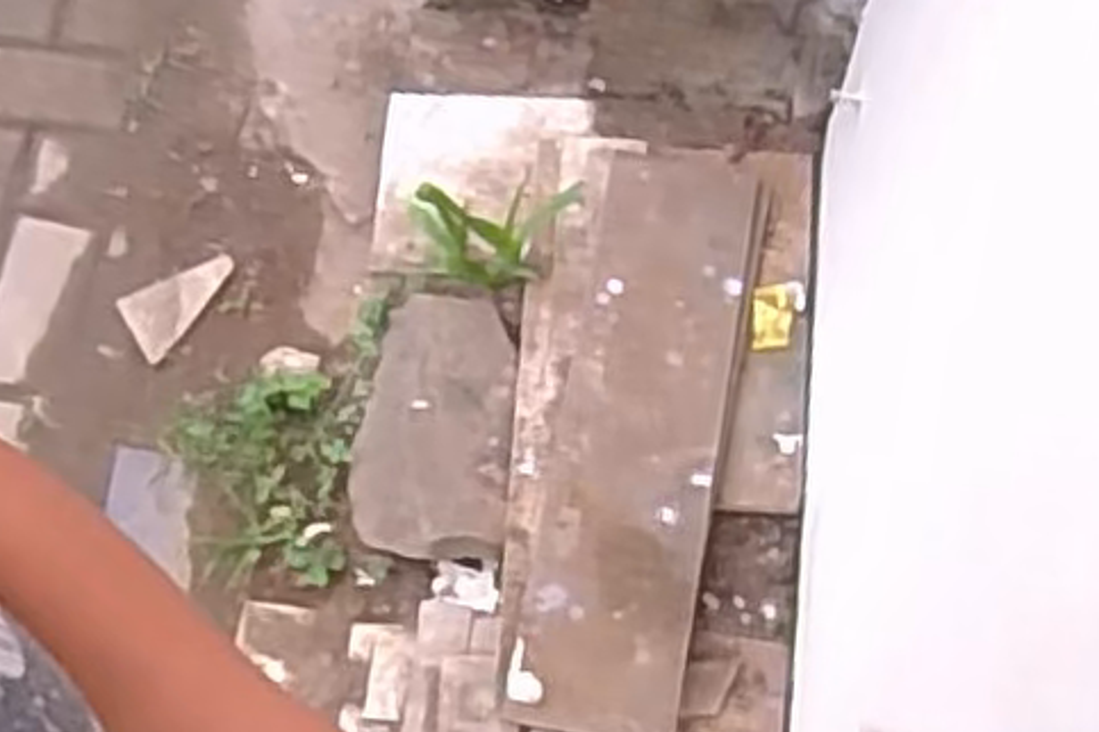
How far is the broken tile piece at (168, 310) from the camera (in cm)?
157.3
